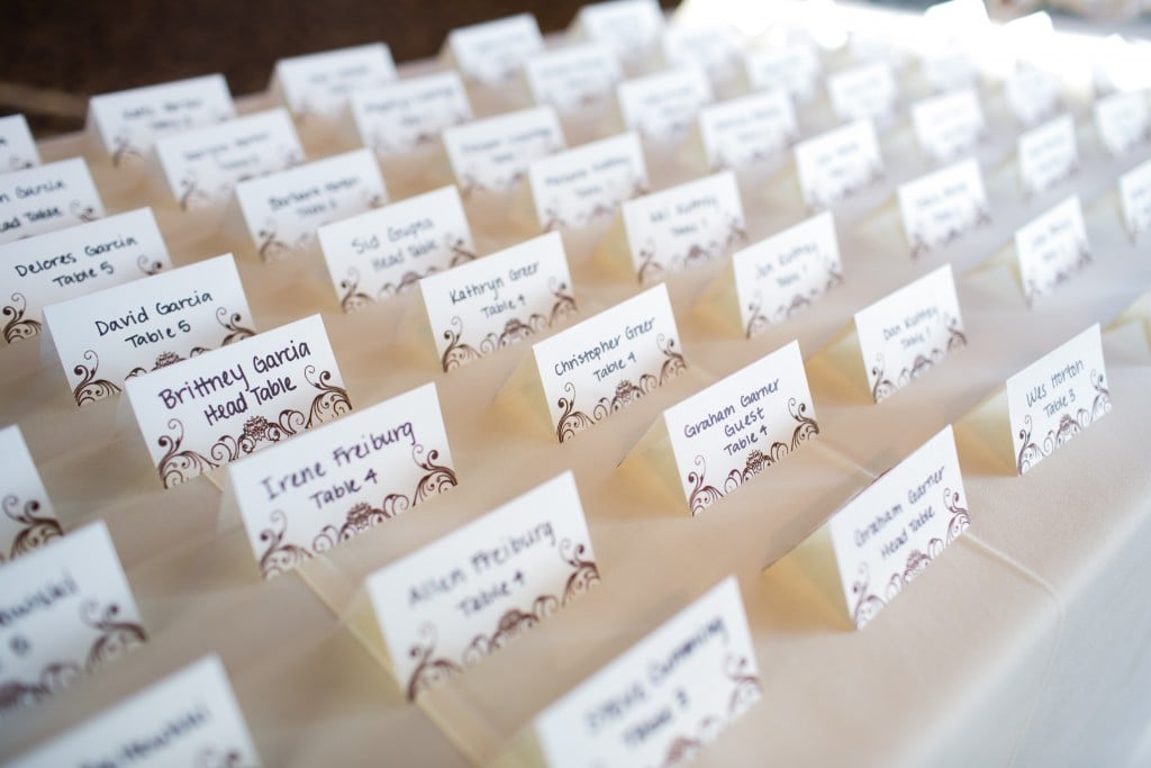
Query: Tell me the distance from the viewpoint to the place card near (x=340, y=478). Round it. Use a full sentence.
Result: The place card near (x=340, y=478) appears at a camera distance of 46 cm.
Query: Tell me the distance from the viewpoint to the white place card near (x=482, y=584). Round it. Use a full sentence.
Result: The white place card near (x=482, y=584) appears at a camera distance of 42 cm.
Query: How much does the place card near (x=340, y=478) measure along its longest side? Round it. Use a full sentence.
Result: Measured along its longest side, the place card near (x=340, y=478) is about 8 cm.
